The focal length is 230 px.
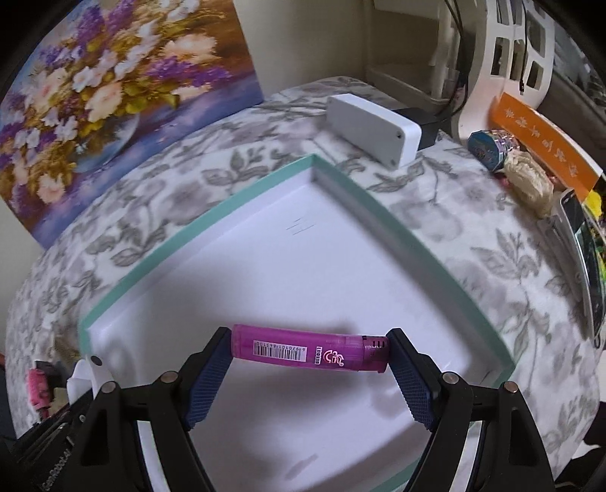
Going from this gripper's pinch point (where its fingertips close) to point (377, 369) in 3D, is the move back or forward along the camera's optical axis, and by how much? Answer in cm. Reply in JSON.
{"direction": "back", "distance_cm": 2.2}

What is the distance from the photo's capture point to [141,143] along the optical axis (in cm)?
26.9

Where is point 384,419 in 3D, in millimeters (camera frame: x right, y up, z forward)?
(49, -96, 118)

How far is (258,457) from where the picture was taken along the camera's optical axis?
0.114m

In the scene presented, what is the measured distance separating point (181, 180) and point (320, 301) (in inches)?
8.85

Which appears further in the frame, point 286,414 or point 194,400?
point 286,414

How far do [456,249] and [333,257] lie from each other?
10.4cm

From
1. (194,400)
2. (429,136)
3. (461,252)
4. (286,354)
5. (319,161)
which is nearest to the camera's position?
(194,400)

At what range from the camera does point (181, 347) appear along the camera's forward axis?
15.3 centimetres

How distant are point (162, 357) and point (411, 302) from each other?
195 millimetres

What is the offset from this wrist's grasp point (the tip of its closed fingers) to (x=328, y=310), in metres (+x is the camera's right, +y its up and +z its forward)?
(0.014, 0.007, 0.025)

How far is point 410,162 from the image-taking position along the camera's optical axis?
204mm

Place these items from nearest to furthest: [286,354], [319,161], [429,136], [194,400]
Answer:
[194,400] → [286,354] → [319,161] → [429,136]

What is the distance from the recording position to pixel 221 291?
0.557 ft

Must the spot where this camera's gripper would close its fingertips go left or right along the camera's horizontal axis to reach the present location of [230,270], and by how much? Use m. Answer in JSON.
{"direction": "left", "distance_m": 0.062}

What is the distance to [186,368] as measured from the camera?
0.241 feet

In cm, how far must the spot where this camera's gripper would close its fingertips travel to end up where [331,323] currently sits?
2.5

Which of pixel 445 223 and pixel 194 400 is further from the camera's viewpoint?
pixel 445 223

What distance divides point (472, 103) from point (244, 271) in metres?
0.348

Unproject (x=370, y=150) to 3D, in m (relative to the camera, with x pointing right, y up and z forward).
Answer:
(0.066, 0.121, 0.215)

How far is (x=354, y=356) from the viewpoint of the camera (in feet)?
0.345

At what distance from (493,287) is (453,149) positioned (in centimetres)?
18.0

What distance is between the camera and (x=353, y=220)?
184 millimetres

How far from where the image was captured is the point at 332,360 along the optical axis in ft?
0.347

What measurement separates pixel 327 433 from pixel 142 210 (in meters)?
0.303

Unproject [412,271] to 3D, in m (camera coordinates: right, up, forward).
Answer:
(0.076, -0.004, 0.155)
